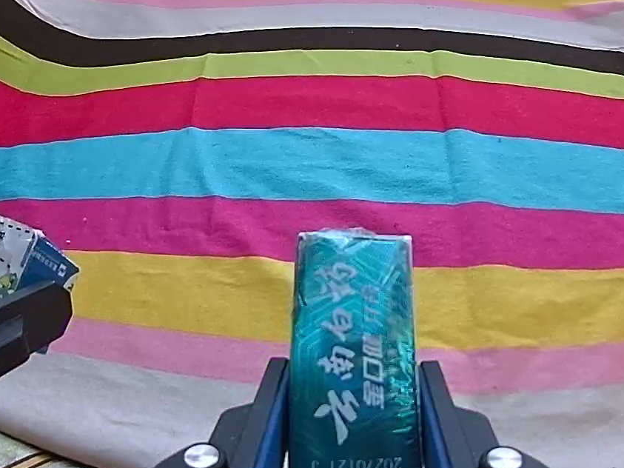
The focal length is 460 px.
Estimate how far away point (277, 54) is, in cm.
35.7
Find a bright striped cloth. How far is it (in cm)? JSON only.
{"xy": [609, 127], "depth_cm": 29.8}
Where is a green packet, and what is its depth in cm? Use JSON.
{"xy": [354, 452], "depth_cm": 9.5}
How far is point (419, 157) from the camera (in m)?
0.278
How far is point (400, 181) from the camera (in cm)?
26.5
